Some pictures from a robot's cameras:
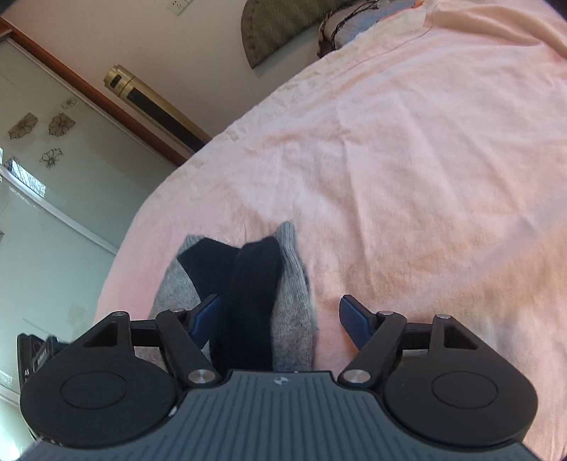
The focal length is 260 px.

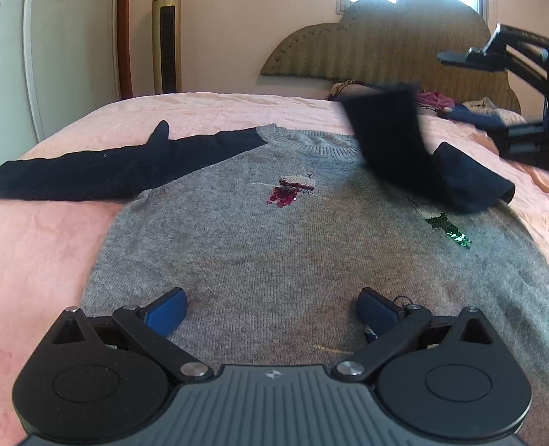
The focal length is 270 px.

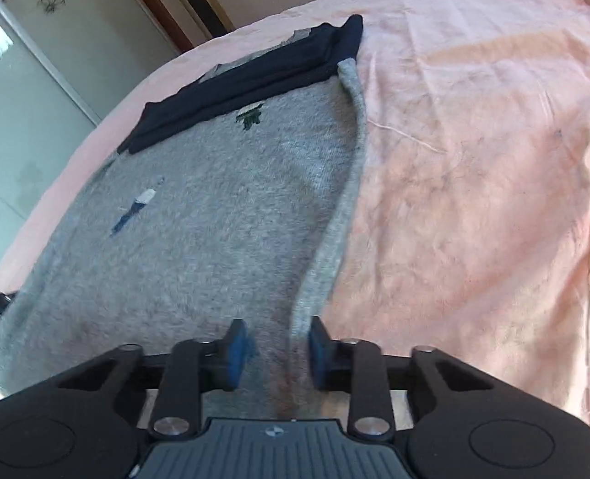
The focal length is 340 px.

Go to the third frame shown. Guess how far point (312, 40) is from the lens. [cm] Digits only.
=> 37.6
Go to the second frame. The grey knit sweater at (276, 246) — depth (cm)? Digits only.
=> 18.0
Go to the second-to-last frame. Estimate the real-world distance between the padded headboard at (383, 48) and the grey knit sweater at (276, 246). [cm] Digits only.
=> 148.5
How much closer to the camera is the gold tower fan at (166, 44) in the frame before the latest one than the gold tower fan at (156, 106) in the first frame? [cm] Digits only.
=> 13.8
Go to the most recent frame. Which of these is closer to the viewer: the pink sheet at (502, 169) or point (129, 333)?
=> pink sheet at (502, 169)
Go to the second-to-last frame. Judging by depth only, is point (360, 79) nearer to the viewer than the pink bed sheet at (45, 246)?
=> no
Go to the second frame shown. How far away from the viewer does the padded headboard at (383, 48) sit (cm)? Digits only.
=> 113.7
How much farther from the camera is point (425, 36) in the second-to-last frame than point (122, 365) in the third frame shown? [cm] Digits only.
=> 99.3
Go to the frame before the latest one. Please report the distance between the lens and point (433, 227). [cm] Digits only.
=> 21.4
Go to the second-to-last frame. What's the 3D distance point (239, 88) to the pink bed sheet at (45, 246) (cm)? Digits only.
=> 132.4
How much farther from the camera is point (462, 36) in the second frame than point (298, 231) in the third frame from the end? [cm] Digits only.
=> 82.1
